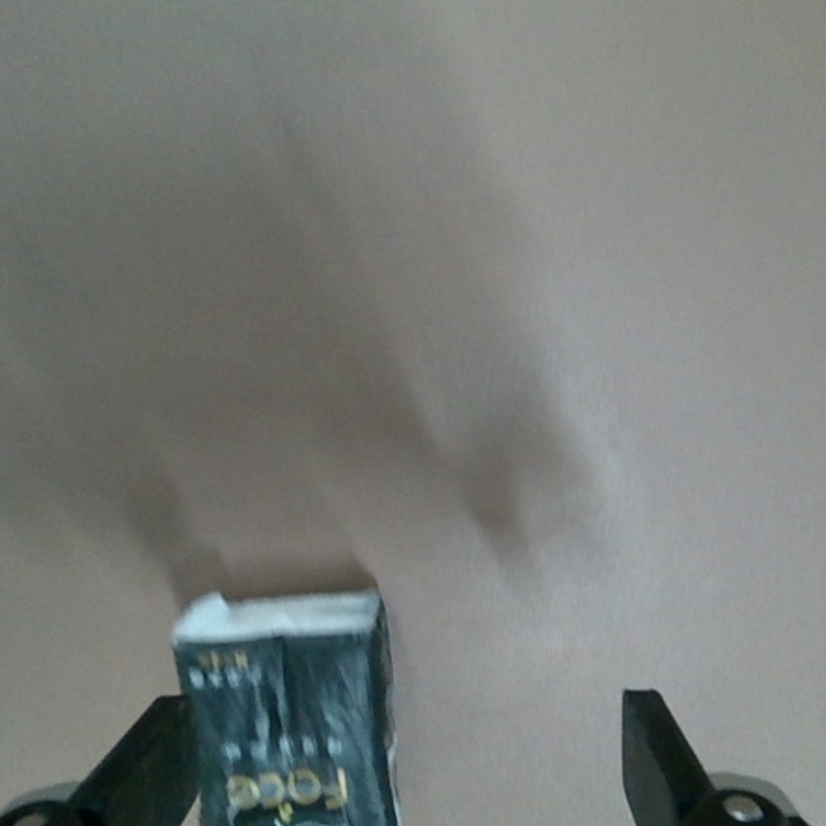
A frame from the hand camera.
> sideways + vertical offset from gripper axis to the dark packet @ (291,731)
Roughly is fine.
Left by 3 cm, down by 1 cm
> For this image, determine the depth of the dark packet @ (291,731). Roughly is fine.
Around 18 cm
